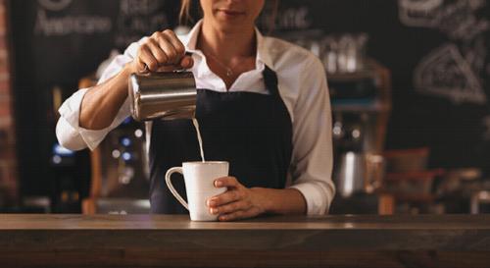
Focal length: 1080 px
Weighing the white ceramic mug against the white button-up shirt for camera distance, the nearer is the white ceramic mug.
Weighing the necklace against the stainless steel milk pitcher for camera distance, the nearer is the stainless steel milk pitcher.
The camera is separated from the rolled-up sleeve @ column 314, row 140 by 2.13 meters.
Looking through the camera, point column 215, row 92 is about 2.12 meters away.
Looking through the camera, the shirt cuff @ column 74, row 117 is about 2.01 meters away.
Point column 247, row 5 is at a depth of 2.04 meters.
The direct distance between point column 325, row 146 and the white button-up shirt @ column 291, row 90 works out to 0.14 meters.
